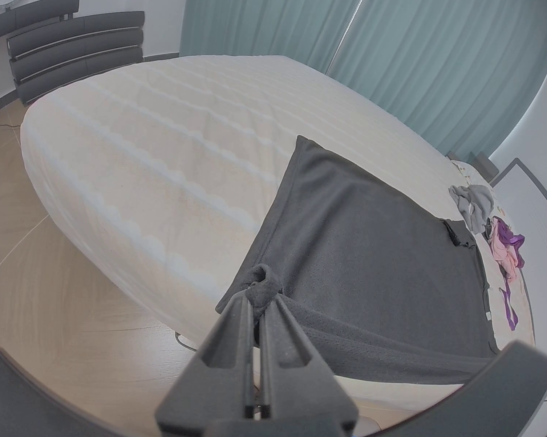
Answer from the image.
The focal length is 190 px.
### Am I right that the spot at pixel <375, 93> is closer to the camera than the spot at pixel <296, 195>, or not? (yes/no)
No

### Am I right that the spot at pixel <120, 171> is closer to the camera than the spot at pixel <259, 78>, or not? (yes/no)
Yes

### Am I right that the spot at pixel <184, 276> is closer to the camera than the spot at pixel <356, 76>, or not? (yes/no)
Yes

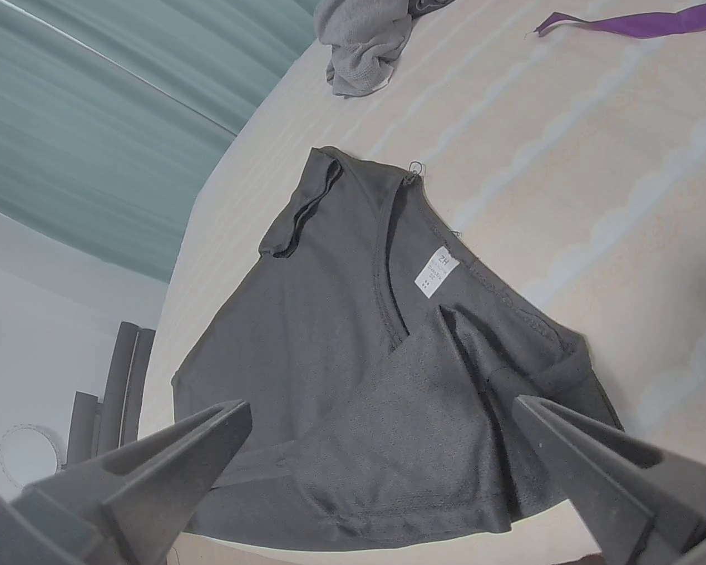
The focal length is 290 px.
### Am I right that the spot at pixel <537, 59> is closer to the camera than the spot at pixel <454, 515>, or not? (yes/no)
No

### Am I right that the spot at pixel <221, 337> is closer to the camera than the spot at pixel <449, 507>, or not? (yes/no)
No

### Am I right that the spot at pixel <556, 467> is closer to the camera than the spot at pixel <232, 131>, or not? (yes/no)
Yes

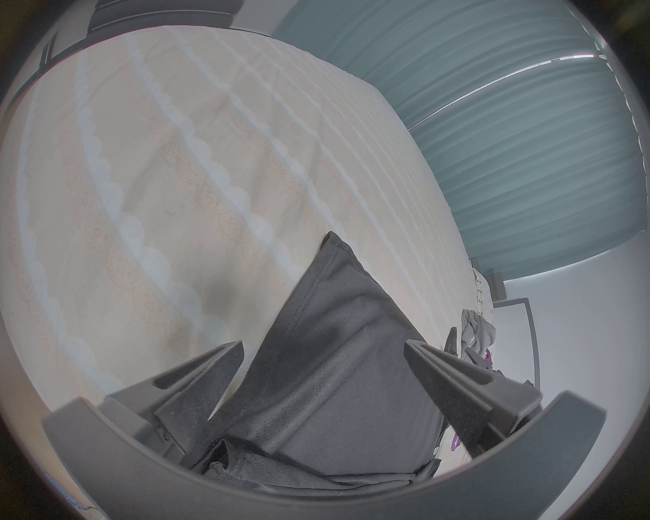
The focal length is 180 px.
### Am I right that the spot at pixel <244, 378> is closer to the camera than the spot at pixel <370, 283>, or not? (yes/no)
Yes

### Am I right that the spot at pixel <341, 171> is closer to the camera than the spot at pixel <439, 320>, or not? (yes/no)
Yes

### Am I right that the spot at pixel <222, 163> is closer to the camera than the spot at pixel <170, 300>, or not? (yes/no)
No

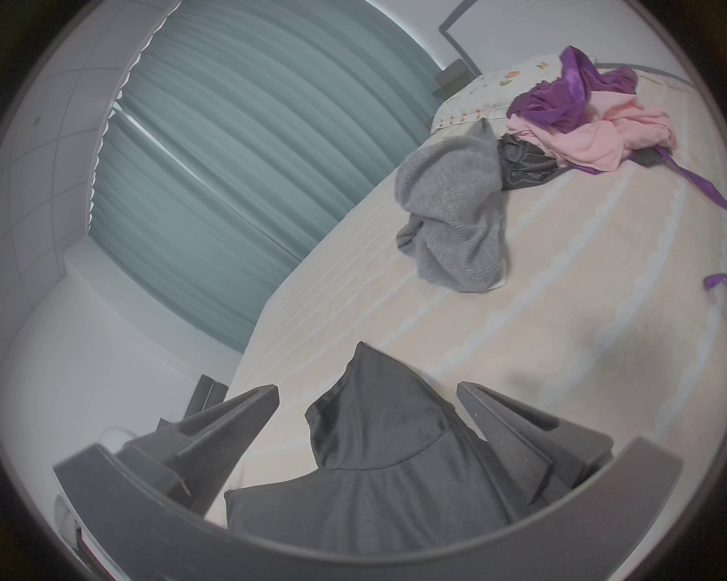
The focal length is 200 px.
### Am I right that the spot at pixel <358, 235> is closer to the camera than the spot at pixel <240, 346>, or not? (yes/no)
Yes

### Am I right that the spot at pixel <208, 243> is closer to the camera than the spot at pixel <388, 125>, or not? (yes/no)
No

### Am I right that the spot at pixel <469, 313> is closer to the camera than the spot at pixel <273, 141>, or not? (yes/no)
Yes

